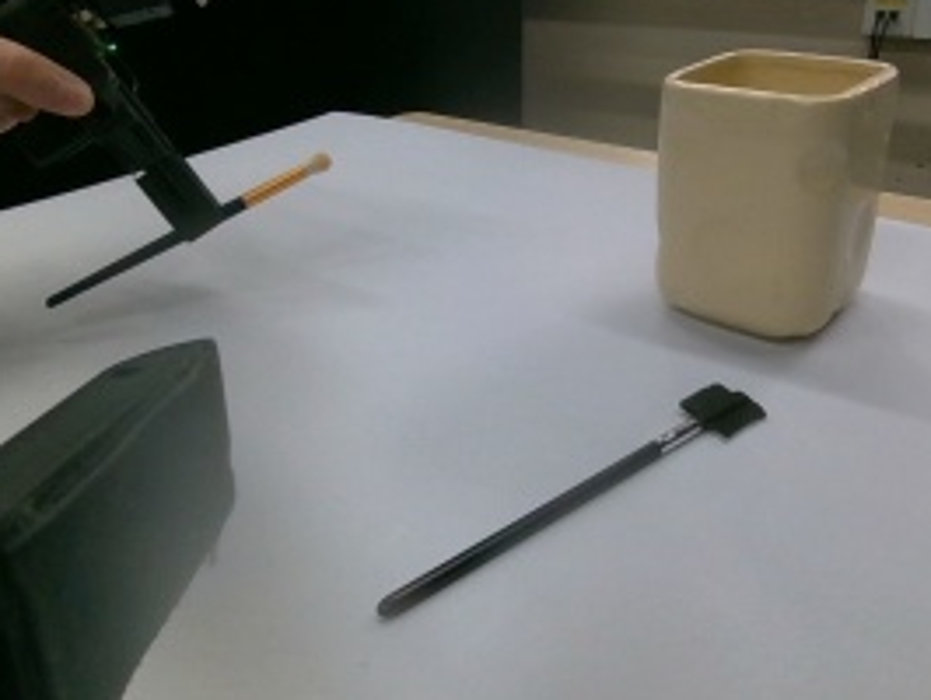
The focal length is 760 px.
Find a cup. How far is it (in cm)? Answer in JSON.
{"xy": [775, 190], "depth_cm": 30.4}
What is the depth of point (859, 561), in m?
0.230
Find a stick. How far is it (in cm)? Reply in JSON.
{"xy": [575, 502], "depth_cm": 25.9}
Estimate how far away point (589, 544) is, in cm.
24.3
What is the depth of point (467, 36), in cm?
149.5
